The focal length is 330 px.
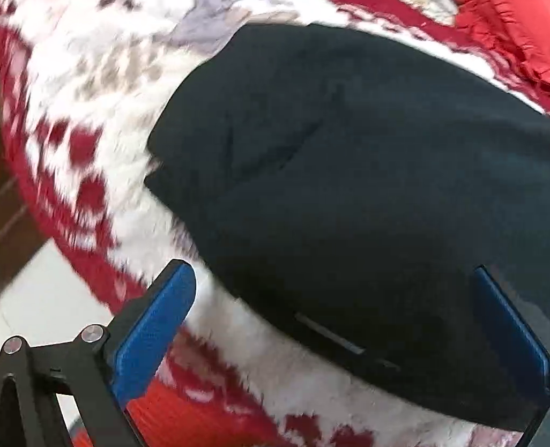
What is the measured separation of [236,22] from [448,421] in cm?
32.1

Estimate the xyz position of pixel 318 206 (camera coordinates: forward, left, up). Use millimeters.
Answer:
(133, -17, 7)

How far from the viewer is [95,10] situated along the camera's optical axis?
0.199m

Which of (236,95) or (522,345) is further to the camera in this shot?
(236,95)

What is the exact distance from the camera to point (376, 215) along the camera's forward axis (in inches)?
5.07

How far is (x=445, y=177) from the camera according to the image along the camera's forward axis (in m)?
0.137

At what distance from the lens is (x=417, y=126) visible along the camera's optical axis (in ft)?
0.483

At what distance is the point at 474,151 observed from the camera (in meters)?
0.147

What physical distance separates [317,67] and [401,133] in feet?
0.181

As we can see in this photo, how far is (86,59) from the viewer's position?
0.202 m

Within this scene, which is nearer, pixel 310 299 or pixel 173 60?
pixel 310 299

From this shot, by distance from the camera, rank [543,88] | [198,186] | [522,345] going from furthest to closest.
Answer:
[543,88], [198,186], [522,345]

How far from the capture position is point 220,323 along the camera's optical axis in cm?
15.2

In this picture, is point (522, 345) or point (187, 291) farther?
point (187, 291)

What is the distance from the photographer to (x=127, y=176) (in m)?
0.174

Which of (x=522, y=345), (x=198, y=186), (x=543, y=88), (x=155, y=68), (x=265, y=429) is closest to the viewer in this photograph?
(x=522, y=345)

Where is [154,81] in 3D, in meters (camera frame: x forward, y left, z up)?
(0.194, 0.084, 0.090)

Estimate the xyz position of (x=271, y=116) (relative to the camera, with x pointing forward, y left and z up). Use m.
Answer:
(0.145, 0.002, 0.048)

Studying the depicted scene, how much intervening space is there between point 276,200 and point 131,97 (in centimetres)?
13.1

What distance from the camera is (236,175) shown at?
5.41 inches

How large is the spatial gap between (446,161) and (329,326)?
0.094 meters

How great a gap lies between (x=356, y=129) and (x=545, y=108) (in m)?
0.232
